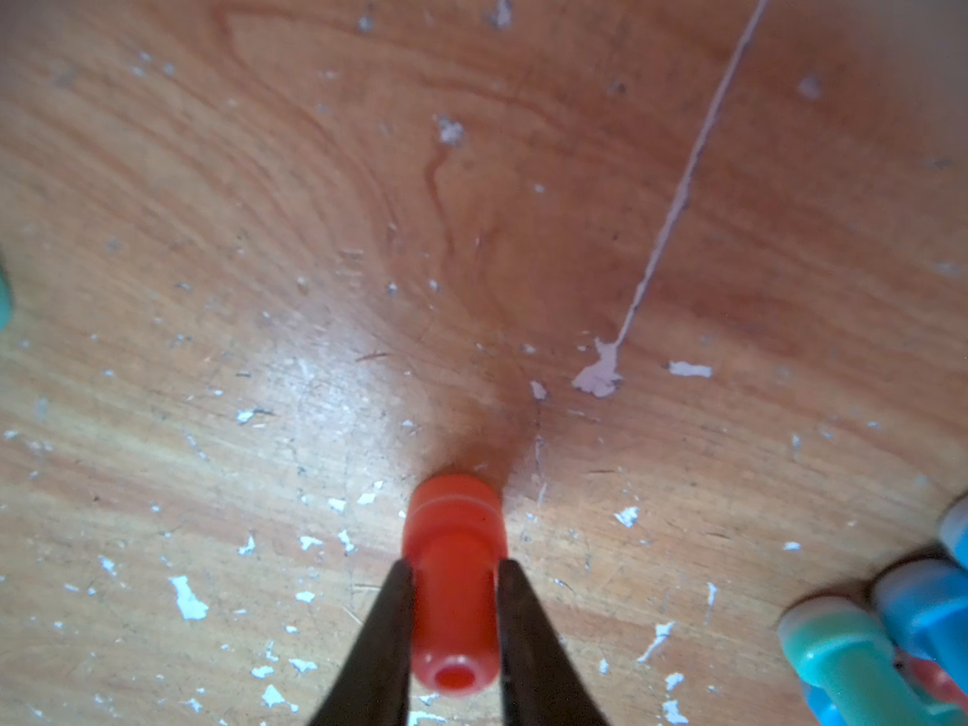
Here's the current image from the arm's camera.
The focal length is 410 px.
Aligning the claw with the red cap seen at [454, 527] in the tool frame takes 0.0 in to the left and 0.5 in up.
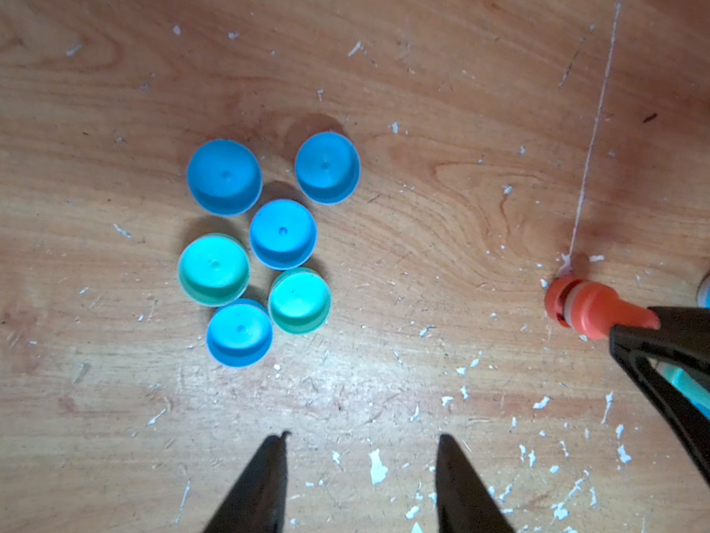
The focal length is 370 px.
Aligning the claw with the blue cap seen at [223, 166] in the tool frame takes 2.0 in to the left and 1.9 in up.
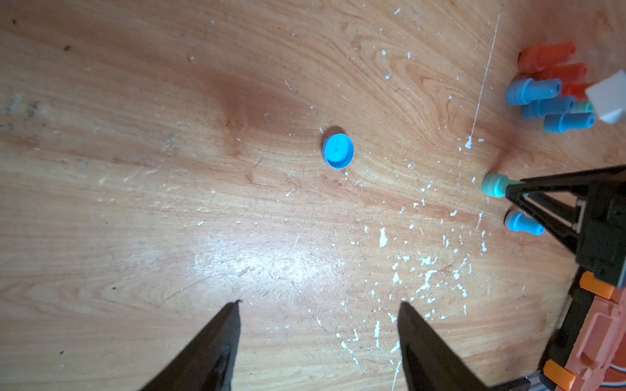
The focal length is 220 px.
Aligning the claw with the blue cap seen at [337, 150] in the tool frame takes 0.7 in to the right and 1.3 in up.
